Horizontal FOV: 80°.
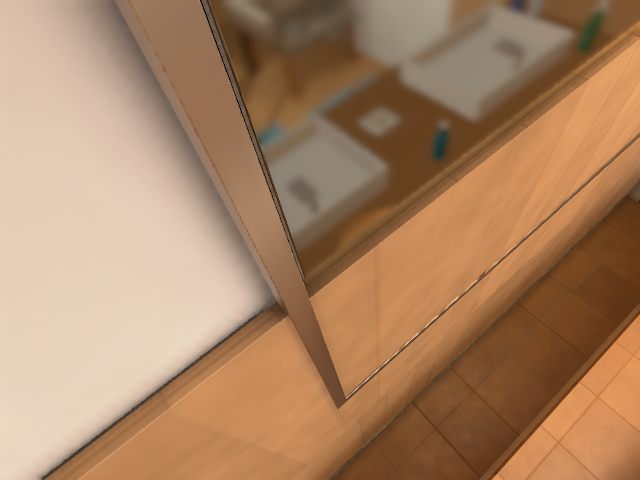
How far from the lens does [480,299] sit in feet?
4.32

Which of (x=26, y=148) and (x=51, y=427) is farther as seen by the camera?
(x=51, y=427)

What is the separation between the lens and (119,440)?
393mm

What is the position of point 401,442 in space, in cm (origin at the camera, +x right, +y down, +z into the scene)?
(43.2, 107.3, 201.7)

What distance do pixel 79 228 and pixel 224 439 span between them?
446 millimetres

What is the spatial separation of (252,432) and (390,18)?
62.0 cm

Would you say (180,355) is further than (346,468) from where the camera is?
No

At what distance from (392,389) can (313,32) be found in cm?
136.0

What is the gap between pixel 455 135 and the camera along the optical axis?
460 mm

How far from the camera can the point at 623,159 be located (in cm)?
139.3

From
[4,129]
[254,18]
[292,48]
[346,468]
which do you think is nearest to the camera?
[4,129]

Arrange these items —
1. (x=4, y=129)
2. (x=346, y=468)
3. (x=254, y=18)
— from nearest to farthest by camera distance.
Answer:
(x=4, y=129)
(x=254, y=18)
(x=346, y=468)

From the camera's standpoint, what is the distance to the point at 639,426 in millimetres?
1138

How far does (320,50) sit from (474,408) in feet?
7.36

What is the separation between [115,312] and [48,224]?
105 mm

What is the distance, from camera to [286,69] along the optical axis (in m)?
0.25

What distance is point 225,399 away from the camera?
480 millimetres

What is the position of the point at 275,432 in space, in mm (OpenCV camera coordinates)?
(-84, 365, 722)

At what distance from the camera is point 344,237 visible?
444mm

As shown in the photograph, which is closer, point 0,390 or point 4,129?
point 4,129

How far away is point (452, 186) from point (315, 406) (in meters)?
0.54

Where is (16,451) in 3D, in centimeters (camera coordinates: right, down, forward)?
(-27.0, 18.8, 33.8)

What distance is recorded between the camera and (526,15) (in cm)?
39.3
